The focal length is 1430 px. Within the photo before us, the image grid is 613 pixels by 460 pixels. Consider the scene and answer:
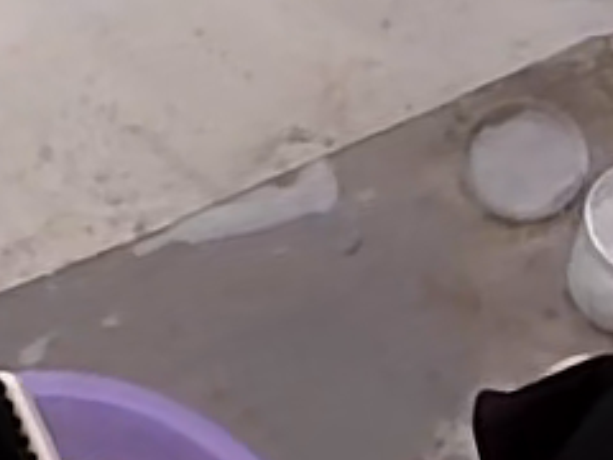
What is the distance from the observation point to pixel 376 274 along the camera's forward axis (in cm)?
95.2

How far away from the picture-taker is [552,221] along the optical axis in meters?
0.974

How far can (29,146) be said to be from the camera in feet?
4.569

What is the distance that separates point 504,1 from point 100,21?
0.415 meters

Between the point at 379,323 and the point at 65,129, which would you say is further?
the point at 65,129

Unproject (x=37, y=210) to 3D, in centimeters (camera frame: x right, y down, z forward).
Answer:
(-25.5, -1.8, 137.4)

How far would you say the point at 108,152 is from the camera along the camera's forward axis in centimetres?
140.2

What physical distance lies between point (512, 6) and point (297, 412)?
26.85 inches

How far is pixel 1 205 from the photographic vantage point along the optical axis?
54.27 inches

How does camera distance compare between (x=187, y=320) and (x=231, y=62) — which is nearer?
(x=187, y=320)

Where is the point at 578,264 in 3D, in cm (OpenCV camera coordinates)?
(17.9, 2.3, 93.9)

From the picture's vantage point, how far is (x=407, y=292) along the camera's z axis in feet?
3.103

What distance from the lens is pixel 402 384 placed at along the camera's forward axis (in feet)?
3.041

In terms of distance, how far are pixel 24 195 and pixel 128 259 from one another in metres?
0.449

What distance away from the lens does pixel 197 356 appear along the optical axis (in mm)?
944

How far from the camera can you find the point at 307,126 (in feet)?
4.589

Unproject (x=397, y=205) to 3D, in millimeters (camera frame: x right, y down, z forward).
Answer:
(61, -16, 969)

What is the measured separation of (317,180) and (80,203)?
0.449m

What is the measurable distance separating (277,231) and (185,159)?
0.445 metres

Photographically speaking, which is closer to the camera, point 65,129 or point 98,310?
point 98,310

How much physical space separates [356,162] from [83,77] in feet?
1.715
